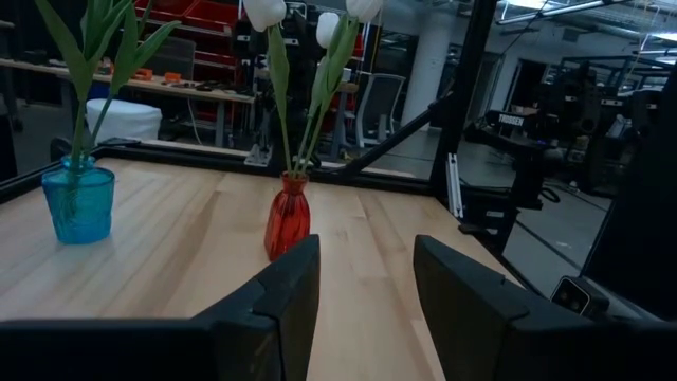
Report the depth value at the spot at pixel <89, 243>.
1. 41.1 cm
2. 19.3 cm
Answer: 1. 41.1 cm
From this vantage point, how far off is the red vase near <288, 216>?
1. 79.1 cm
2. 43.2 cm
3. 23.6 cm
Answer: 2. 43.2 cm
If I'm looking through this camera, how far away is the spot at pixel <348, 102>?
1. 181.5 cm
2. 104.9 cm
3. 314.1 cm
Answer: 3. 314.1 cm
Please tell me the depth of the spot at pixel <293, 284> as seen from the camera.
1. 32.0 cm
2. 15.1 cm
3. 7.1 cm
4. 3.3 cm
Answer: 3. 7.1 cm
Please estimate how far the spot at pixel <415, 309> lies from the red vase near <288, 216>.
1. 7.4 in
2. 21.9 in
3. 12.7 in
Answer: 1. 7.4 in
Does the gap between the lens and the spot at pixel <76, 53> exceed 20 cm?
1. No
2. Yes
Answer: 2. Yes
